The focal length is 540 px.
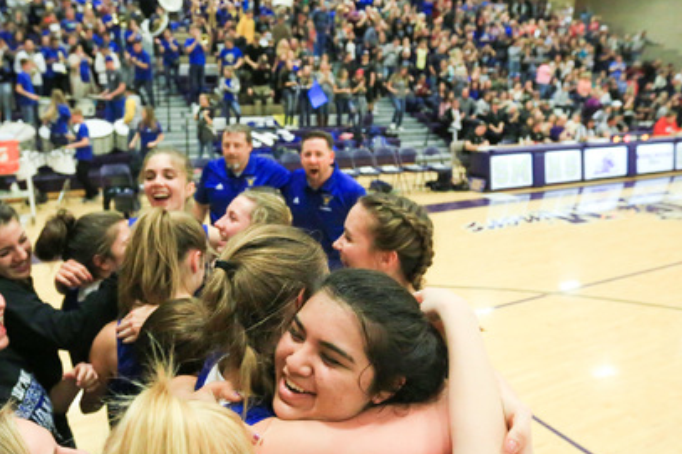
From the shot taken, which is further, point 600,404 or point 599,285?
point 599,285

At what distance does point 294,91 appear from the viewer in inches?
565

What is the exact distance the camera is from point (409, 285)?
226 cm

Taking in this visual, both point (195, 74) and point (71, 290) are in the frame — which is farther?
point (195, 74)

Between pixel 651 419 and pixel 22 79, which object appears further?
pixel 22 79

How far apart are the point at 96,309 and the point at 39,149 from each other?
9.06 metres

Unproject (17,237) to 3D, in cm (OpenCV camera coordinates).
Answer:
(-139, 4, 214)

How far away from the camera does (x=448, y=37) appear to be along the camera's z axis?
1910 centimetres

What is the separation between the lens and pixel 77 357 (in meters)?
2.12

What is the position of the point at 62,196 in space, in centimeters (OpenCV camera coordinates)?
(-506, -56, 920)

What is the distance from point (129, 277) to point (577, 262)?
20.8 feet

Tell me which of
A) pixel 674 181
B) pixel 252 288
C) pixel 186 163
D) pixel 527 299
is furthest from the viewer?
pixel 674 181

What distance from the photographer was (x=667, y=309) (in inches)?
221

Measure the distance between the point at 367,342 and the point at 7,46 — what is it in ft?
47.1

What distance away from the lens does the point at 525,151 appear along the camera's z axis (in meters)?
12.0

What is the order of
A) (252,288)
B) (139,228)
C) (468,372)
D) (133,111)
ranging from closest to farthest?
(468,372)
(252,288)
(139,228)
(133,111)

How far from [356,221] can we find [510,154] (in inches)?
402

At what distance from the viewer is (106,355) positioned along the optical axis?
72.7 inches

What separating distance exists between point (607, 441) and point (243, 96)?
13069 mm

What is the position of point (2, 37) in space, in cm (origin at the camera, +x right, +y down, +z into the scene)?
(-787, -441, 1185)

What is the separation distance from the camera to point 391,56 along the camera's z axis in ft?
54.2

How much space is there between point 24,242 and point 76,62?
1106 cm

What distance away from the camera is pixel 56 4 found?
13.8m
